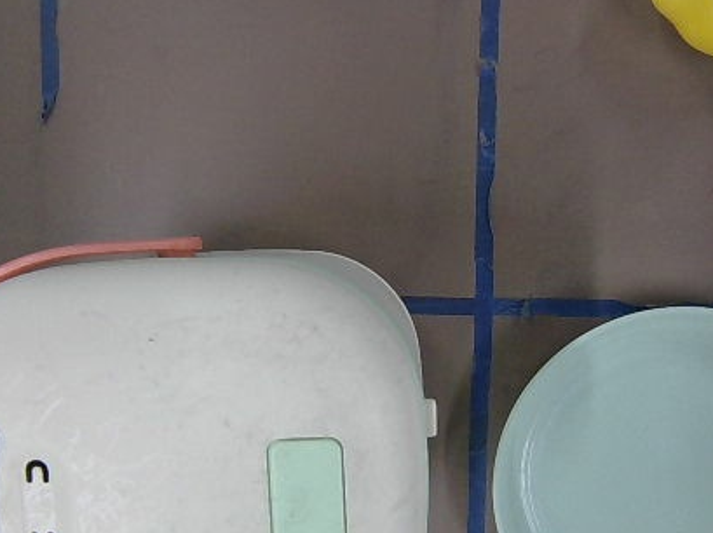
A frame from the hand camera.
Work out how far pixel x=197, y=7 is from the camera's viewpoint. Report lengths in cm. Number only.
45.5
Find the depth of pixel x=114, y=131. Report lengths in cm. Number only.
46.5
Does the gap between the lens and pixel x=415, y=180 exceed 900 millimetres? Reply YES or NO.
NO
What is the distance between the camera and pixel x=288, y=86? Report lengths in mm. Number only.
452
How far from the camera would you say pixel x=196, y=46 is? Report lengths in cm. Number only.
45.6
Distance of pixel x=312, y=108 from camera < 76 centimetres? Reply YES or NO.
YES
